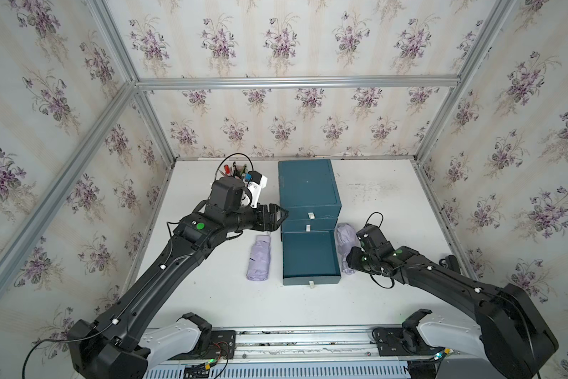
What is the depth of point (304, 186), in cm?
83.8
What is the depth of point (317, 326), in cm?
78.3
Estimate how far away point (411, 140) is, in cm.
121.3
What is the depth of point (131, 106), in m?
0.97
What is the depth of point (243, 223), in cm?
60.5
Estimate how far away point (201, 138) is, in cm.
117.2
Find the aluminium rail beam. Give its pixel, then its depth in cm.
(331, 344), 76.1 cm
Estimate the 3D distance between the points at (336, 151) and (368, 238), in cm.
63.7
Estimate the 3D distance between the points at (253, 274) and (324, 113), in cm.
69.7
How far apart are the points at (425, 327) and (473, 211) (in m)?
0.54
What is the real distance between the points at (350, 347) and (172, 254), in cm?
58.9
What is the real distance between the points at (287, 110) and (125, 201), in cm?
70.4
